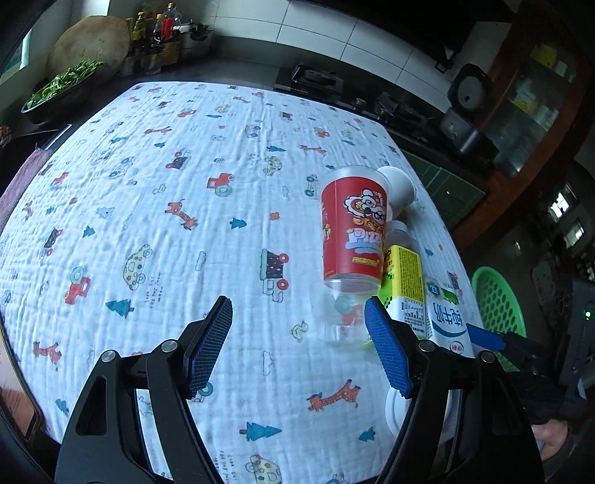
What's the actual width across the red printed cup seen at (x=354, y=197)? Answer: It's about 6.1 centimeters across.
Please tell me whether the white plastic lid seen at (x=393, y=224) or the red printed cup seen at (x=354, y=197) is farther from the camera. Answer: The more distant is the white plastic lid.
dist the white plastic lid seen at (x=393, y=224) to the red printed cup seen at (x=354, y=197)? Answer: roughly 7.7 centimeters
